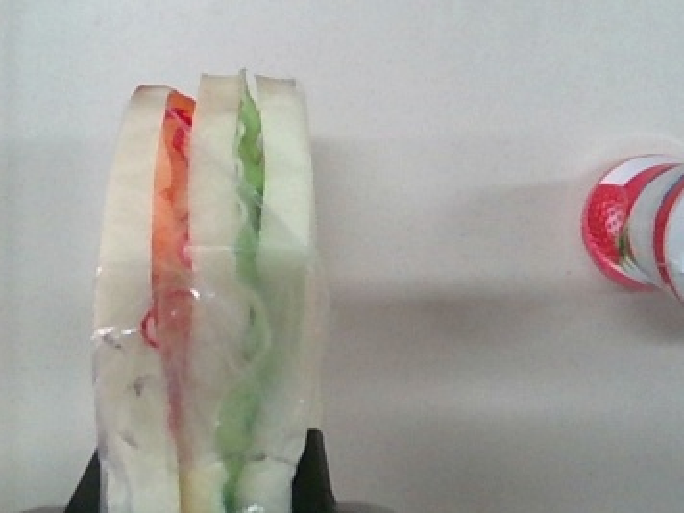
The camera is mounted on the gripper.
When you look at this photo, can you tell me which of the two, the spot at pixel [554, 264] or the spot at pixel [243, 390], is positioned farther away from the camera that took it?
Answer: spot at pixel [554, 264]
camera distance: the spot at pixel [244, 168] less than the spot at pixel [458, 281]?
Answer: yes
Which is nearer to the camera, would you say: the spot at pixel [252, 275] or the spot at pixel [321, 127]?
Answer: spot at pixel [252, 275]
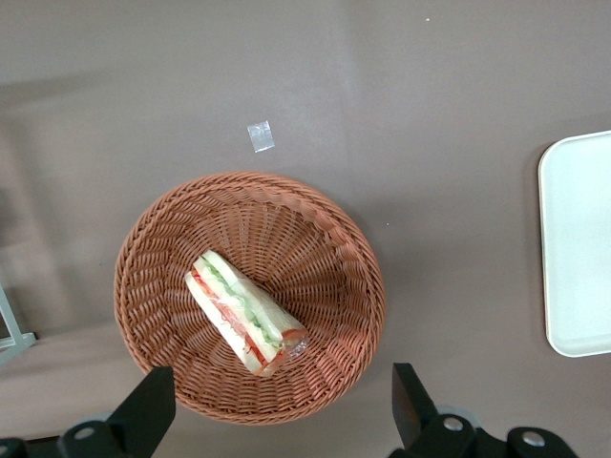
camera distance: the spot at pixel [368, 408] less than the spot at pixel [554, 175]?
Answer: no
